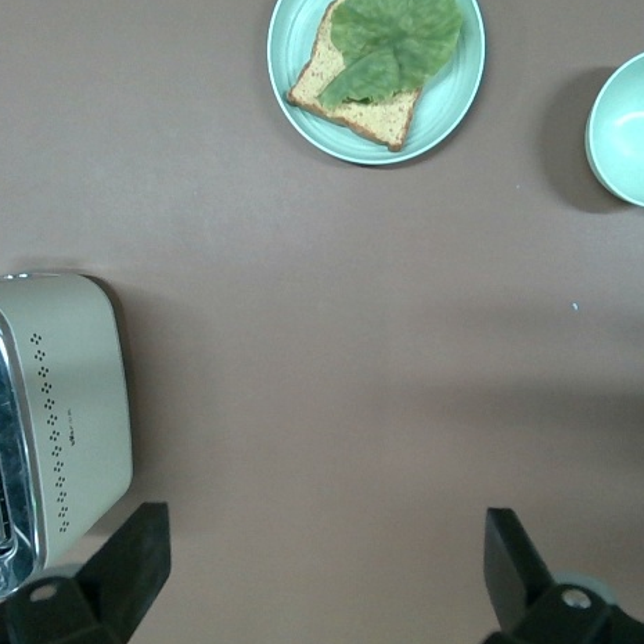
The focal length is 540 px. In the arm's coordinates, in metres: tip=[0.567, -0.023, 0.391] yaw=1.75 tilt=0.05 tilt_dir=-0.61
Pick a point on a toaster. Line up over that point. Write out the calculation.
Toaster: pixel (60, 413)
Spot straight below the gripper: (364, 348)
Gap right in the picture ≈ -0.245 m
Gap up in the picture ≈ -0.031 m
Picture right, in the arm's axes = (cos(yaw), sin(yaw)) = (cos(1.75), sin(1.75)) = (-0.178, 0.984)
Picture up, in the arm's axes = (-sin(yaw), cos(yaw)) = (-0.984, -0.178)
Move = gap right · picture right + gap up · picture up = -0.245 · (-0.178, 0.984) + (-0.031) · (-0.984, -0.178) = (0.074, -0.236) m
Target = tip + move = (0.567, -0.023) + (0.074, -0.236) = (0.641, -0.259) m
Length of the move = √(0.074² + (-0.236)²) = 0.247 m
Lined up to begin with (within 0.02 m)? 0.247 ≥ 0.02, so no
